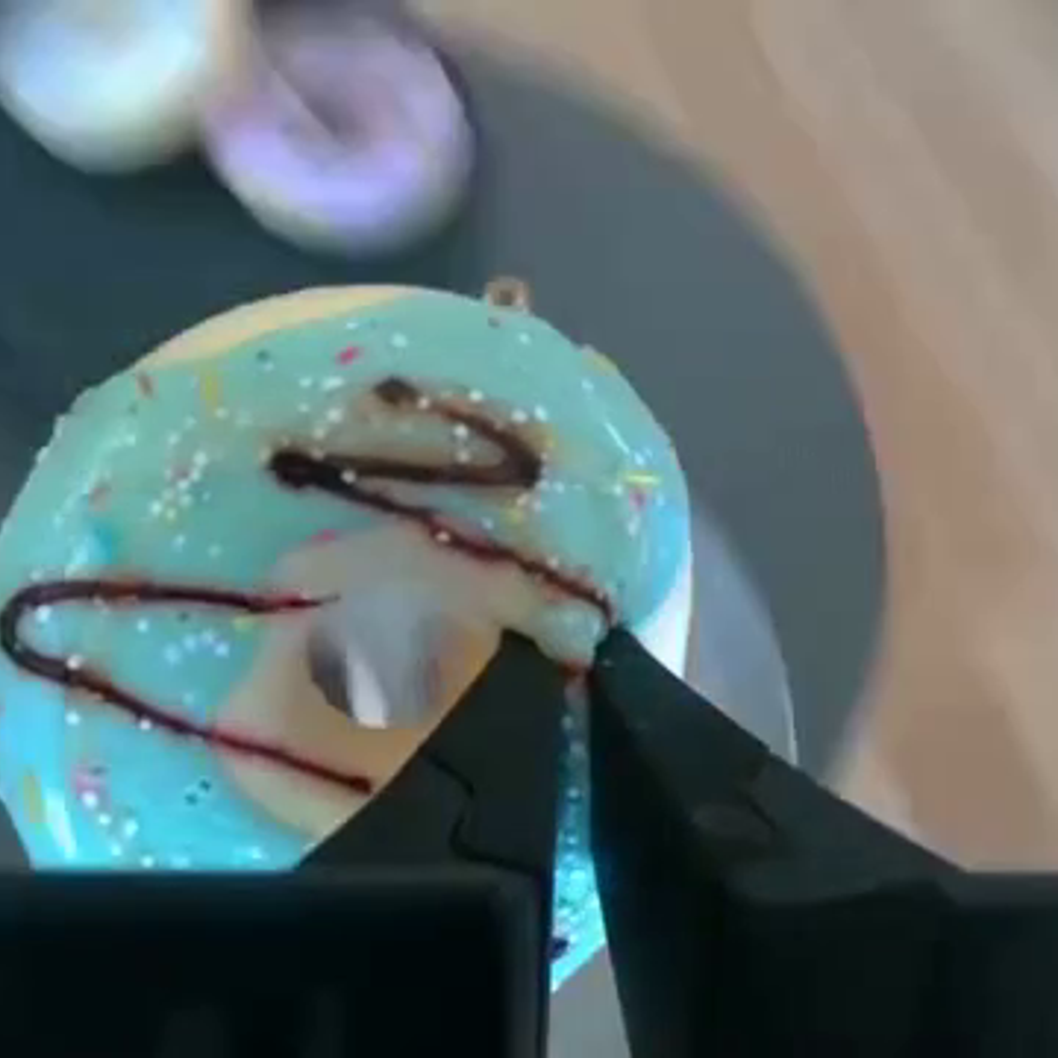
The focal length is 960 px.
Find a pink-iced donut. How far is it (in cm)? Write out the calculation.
Pixel: (342, 142)
Edges: (250, 70), (450, 204)
Span in the image = √((450 - 250)² + (204 - 70)²) = 241 px
Actual span ≈ 7.4 cm
Depth = focal length × actual span / span in the image = 960 × 7.4 / 241 = 29.5 cm
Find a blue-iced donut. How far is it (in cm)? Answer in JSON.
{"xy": [374, 436], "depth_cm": 11.3}
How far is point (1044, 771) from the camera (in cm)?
27.4
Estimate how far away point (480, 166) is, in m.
0.339
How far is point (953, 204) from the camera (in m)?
0.360
